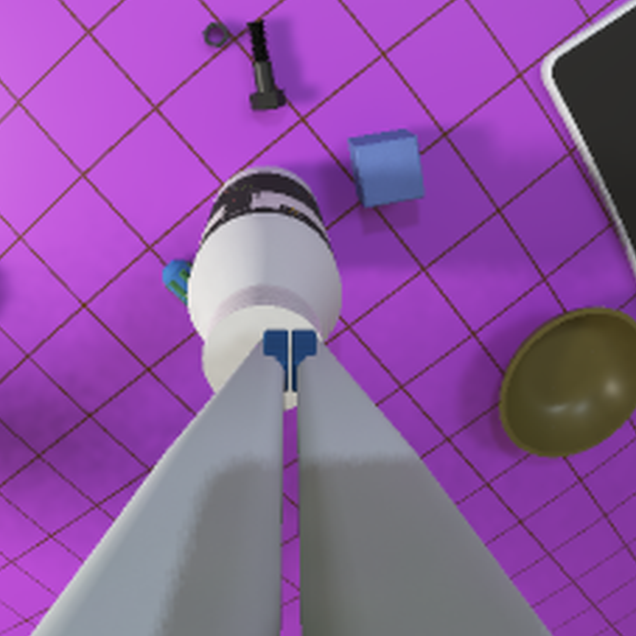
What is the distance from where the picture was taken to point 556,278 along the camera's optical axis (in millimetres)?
292

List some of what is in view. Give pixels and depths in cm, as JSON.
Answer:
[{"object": "cube", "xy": [388, 166], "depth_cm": 23.8}, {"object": "bowl", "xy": [575, 382], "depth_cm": 31.3}, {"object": "bottle", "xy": [261, 270], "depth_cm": 16.4}, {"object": "bolt", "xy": [261, 71], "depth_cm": 23.3}]

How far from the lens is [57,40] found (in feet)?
0.750

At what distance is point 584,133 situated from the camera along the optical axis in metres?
0.254

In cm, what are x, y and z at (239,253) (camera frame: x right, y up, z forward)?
(-2.1, 1.8, 17.0)

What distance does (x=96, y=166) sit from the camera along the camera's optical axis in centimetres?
25.3

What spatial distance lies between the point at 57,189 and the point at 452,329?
7.63 inches

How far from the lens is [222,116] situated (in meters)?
0.249

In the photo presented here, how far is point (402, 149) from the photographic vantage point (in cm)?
23.6

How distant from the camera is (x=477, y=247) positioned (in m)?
0.282

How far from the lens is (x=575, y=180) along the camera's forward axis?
0.272 meters

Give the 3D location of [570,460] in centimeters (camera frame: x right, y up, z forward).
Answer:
(14.6, -8.5, 34.1)
